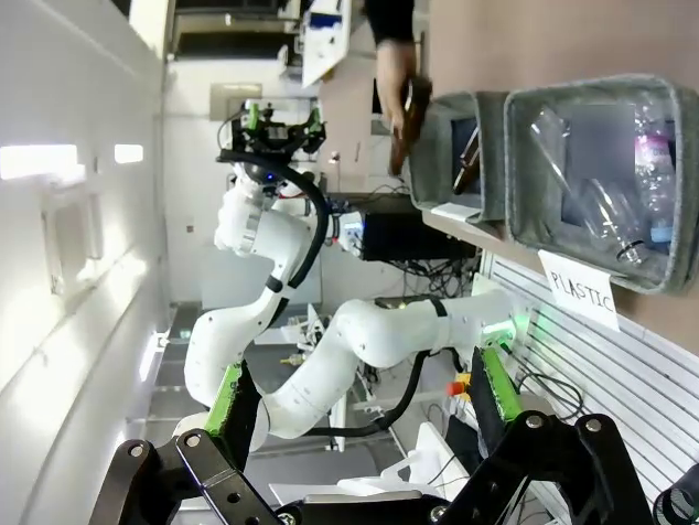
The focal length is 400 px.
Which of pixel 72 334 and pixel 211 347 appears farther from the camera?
pixel 72 334

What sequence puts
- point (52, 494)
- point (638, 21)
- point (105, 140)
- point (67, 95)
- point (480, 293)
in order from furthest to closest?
point (105, 140)
point (67, 95)
point (52, 494)
point (480, 293)
point (638, 21)

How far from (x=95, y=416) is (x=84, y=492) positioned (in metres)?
0.661

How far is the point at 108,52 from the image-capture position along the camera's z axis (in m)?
2.858

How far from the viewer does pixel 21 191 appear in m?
1.776

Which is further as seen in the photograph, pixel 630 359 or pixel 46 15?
pixel 46 15

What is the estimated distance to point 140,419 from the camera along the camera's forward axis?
3325 mm

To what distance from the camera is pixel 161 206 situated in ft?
16.755

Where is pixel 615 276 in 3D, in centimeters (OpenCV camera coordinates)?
(29.7, 1.4, 38.0)

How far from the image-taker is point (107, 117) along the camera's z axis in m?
3.081

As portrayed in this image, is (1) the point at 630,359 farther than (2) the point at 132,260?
No

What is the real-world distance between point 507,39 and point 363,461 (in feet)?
11.171

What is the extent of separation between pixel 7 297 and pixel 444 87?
2317 mm

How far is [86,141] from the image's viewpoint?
8.795 feet

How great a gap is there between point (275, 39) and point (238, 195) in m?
5.170

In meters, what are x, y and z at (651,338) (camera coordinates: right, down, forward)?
(0.493, 0.121, 0.518)

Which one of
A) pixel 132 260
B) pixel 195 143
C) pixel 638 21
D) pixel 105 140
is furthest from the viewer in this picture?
pixel 195 143

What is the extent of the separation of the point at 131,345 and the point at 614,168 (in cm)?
431.8

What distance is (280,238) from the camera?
76.1 centimetres

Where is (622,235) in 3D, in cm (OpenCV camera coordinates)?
(35.5, -3.7, 43.8)

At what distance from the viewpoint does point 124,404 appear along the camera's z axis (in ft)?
10.721

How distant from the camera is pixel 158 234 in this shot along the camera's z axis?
16.461 ft

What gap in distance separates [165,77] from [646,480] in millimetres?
6050
